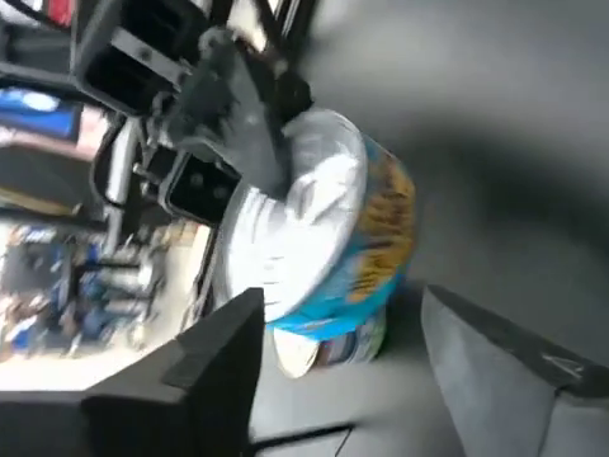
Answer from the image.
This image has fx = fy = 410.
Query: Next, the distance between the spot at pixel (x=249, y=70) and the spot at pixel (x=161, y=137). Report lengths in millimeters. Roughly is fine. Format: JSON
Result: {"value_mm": 68}
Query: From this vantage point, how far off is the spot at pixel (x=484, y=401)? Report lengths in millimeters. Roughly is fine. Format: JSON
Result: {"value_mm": 76}
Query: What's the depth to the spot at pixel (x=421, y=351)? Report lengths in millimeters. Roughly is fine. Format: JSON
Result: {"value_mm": 330}
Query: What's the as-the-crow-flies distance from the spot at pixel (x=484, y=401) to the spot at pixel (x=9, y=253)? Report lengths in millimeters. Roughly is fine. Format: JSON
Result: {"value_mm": 4618}
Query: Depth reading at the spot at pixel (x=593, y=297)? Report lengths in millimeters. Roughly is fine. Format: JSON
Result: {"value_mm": 227}
